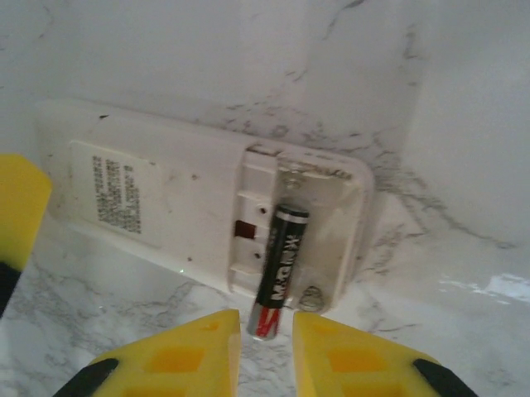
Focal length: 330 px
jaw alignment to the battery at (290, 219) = right by 0.7 cm, up by 2.8 cm
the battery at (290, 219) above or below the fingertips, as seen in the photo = above
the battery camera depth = 9.4 cm
